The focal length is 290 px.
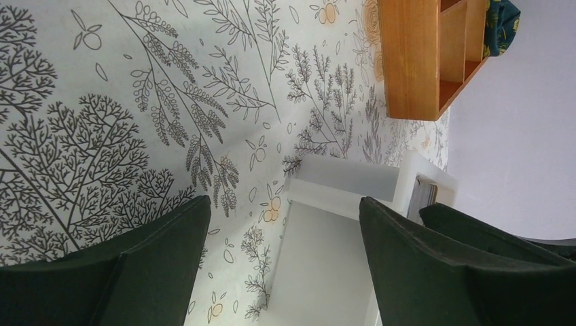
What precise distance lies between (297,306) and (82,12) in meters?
0.184

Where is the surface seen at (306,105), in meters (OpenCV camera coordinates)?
(0.011, -0.041, 0.199)

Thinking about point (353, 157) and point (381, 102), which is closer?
point (353, 157)

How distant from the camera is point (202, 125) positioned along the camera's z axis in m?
0.143

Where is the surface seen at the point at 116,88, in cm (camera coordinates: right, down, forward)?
(-6.7, -3.0, 11.2)

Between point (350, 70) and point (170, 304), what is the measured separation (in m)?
0.202

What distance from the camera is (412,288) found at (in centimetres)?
8.8

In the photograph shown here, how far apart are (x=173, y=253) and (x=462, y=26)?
1.087ft

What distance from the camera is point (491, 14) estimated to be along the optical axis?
34.7 centimetres

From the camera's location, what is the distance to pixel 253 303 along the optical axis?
0.192 meters

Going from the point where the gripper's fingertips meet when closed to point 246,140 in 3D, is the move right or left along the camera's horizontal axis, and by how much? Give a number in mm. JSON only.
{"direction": "left", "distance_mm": 22}

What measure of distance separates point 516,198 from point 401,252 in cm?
53.1

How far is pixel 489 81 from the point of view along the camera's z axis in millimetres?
444

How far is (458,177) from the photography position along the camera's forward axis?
543 mm

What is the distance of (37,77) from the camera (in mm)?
95

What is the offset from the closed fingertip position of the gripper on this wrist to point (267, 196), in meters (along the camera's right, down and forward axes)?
(-0.012, 0.001, 0.037)

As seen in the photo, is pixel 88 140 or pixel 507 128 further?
pixel 507 128

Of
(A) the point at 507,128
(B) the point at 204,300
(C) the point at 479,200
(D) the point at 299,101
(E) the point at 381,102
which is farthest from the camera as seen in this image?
(C) the point at 479,200

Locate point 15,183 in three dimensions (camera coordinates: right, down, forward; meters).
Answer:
(-0.090, 0.006, 0.095)

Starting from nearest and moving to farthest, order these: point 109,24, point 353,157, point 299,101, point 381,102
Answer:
point 109,24 → point 299,101 → point 353,157 → point 381,102

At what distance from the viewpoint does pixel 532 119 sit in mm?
430

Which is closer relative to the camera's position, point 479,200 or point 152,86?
point 152,86

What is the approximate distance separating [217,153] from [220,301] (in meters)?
0.088

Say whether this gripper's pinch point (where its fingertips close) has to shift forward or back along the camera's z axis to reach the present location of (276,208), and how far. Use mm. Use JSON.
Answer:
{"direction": "forward", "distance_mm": 44}

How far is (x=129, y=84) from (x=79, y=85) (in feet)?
0.056

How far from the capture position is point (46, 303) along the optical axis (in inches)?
2.06

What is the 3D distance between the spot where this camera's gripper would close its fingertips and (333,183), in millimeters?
41
